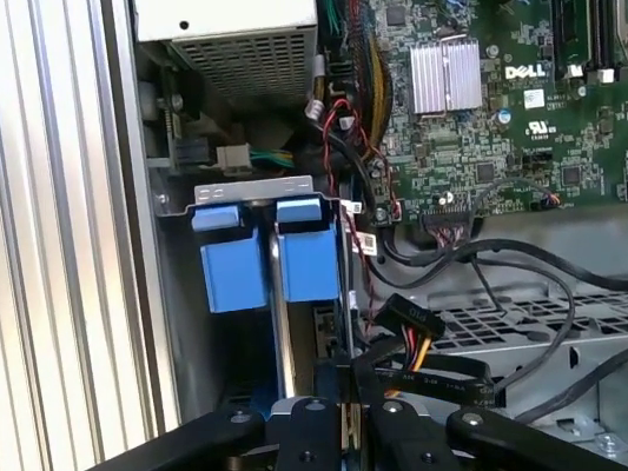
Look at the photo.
### What depth does the camera see pixel [548, 218] at?
Options: 0.323 meters | 0.667 meters
0.323 meters

### closer to camera: the disk at [236, 276] or pixel [372, 83]?
Options: the disk at [236, 276] | pixel [372, 83]
the disk at [236, 276]

### Quick sanity check: pixel [357, 111] more than 0.2 meters out from the camera?
Options: Yes | No
Yes

### Would you say pixel [240, 256] is behind pixel [495, 21], depth-wise, from the camera's view?
Options: Yes | No
No

### How far away from the viewer does pixel [500, 62] sit?
Options: 0.141 meters | 0.303 meters | 0.651 meters
0.303 meters

